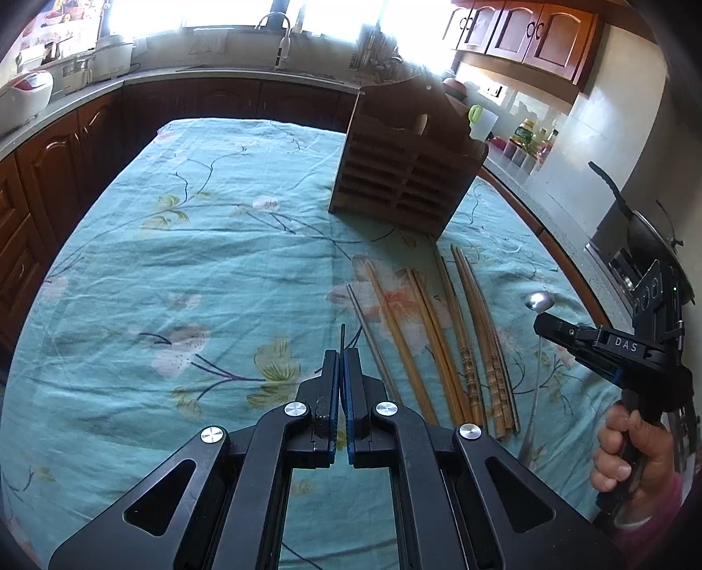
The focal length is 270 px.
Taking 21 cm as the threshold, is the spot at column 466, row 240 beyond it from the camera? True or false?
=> True
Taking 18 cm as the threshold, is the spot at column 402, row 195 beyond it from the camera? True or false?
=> True
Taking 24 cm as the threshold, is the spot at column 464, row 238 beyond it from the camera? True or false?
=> True
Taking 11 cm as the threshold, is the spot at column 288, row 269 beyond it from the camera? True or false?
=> True
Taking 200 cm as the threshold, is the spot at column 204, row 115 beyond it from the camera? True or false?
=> False
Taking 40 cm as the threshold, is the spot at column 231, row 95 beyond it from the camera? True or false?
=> True
